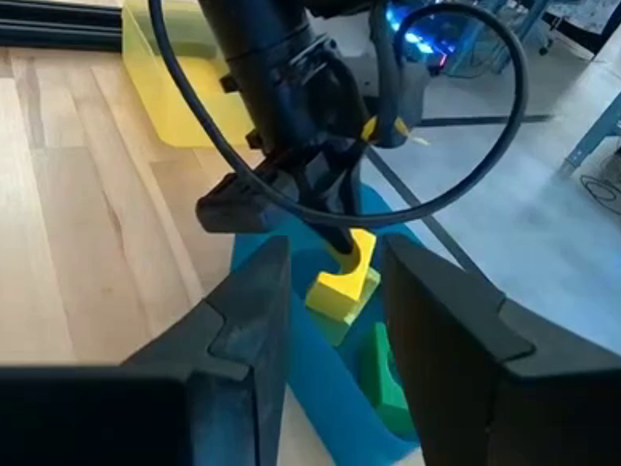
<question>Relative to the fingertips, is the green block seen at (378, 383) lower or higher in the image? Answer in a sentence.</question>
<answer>In the image, the green block seen at (378, 383) appears lower than the fingertips.</answer>
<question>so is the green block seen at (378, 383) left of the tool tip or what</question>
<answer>no</answer>
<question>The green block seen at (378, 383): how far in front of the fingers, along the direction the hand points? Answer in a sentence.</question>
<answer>For the fingertips to be even with the green block seen at (378, 383), the arm must advance 6.5 inches.</answer>
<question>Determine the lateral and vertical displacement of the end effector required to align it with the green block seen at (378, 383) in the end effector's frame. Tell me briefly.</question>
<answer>Shift 2.1 inches to the right and 7.2 inches down.</answer>
